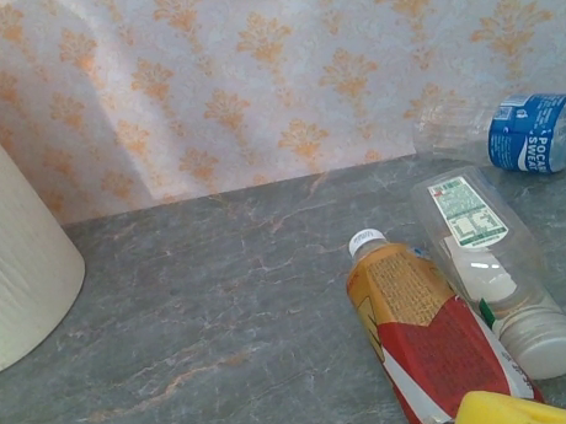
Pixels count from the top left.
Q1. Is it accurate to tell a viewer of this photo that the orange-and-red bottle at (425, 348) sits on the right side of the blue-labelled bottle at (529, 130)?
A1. no

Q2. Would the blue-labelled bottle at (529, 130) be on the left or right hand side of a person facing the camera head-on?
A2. left

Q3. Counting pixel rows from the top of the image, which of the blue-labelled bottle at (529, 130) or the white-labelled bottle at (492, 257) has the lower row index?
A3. the blue-labelled bottle

